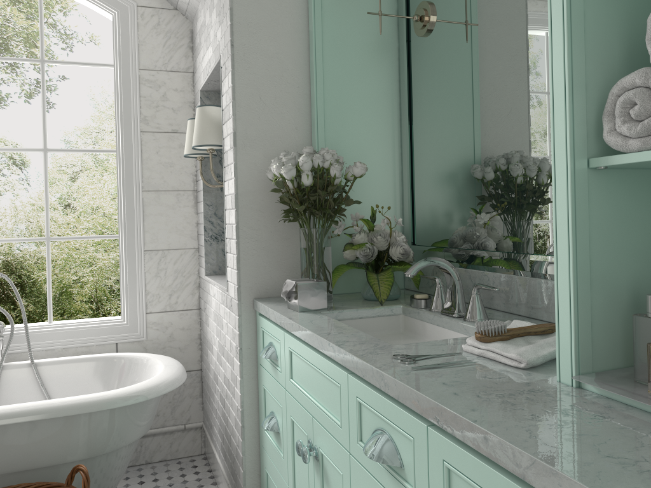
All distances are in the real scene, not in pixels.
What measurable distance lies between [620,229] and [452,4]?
1.40m

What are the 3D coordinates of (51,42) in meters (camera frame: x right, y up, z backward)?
(-3.85, 2.50, -7.90)

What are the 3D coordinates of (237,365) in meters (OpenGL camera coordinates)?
(-0.39, -0.64, -2.48)

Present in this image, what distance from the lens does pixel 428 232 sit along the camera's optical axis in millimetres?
2467

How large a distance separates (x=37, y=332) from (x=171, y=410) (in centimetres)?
93

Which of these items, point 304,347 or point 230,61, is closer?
point 304,347

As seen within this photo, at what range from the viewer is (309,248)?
2267mm

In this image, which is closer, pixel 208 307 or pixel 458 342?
pixel 458 342

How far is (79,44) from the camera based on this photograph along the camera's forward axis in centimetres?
802

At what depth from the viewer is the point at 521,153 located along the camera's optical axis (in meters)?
1.88

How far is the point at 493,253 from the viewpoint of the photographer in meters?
2.02

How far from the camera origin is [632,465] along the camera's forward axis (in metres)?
0.77

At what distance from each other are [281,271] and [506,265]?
99cm

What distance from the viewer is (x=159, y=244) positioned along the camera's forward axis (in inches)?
137

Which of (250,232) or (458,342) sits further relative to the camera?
(250,232)

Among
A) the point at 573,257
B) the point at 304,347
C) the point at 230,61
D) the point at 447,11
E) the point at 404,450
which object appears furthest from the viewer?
the point at 230,61

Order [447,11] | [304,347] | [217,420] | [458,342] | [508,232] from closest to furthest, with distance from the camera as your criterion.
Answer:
[458,342]
[304,347]
[508,232]
[447,11]
[217,420]

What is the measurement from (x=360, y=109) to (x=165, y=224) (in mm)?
1570

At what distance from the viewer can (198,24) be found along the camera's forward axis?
330 centimetres

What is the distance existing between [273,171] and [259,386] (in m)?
0.93

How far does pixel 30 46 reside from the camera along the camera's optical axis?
25.6ft

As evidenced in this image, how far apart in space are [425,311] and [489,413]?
106cm

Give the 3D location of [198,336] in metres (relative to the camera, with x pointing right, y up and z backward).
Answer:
(-0.80, -0.74, -3.57)
